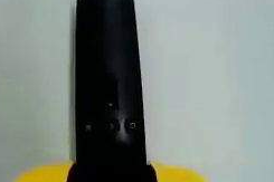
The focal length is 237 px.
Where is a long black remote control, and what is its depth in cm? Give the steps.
Pixel: (110, 105)
Opposite edges: (75, 117), (143, 116)
Span in pixels = sqrt((143 - 75)^2 + (117 - 116)^2) = 68 px
Actual span: about 3.7 cm
Depth = focal length * actual span / span in pixels = 237 * 3.7 / 68 = 12.9 cm
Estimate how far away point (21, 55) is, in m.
0.15
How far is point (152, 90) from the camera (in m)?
0.14
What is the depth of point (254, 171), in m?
0.12
